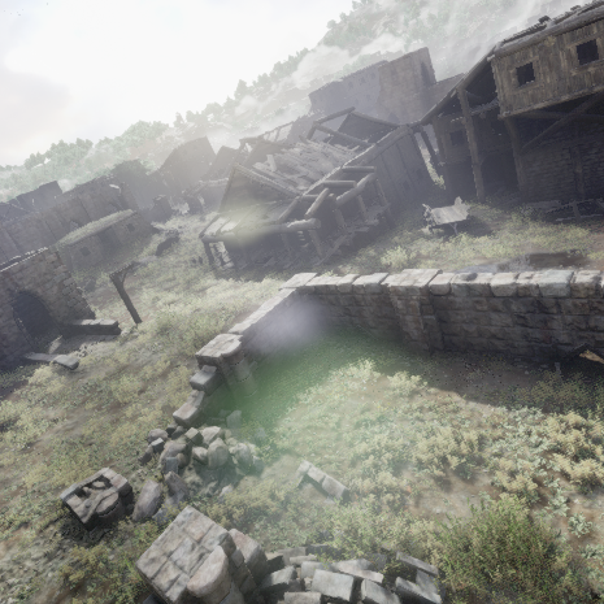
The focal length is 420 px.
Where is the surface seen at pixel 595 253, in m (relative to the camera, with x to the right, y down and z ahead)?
(11.40, -2.00, 17.55)

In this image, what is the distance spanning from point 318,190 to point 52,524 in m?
21.9

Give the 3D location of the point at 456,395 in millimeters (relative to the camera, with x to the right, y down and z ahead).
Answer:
(4147, 2487, 12182)

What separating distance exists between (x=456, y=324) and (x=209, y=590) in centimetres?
992

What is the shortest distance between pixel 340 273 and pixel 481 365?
9998 millimetres

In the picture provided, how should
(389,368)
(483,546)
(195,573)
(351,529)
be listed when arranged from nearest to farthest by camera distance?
1. (195,573)
2. (483,546)
3. (351,529)
4. (389,368)

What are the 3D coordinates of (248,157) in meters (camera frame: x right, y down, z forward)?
(-5.60, -15.02, 41.53)

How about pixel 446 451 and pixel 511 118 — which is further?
pixel 511 118

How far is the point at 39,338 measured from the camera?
26285mm

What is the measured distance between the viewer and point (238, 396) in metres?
14.1

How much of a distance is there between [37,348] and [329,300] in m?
17.5

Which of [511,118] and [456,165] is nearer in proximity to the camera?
[511,118]

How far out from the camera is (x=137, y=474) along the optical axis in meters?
12.0

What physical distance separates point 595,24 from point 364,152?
47.1 feet

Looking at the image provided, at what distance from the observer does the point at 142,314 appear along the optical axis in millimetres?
25559

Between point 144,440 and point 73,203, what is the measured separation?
40.1 metres

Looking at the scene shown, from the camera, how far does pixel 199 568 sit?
7.01m

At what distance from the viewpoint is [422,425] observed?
1123 centimetres

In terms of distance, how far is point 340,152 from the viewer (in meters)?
30.4

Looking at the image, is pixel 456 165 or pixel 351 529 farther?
pixel 456 165

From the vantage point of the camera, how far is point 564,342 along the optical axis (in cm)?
1194

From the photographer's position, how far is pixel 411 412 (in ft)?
39.3

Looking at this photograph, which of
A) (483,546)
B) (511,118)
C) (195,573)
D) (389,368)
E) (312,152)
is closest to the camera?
(195,573)
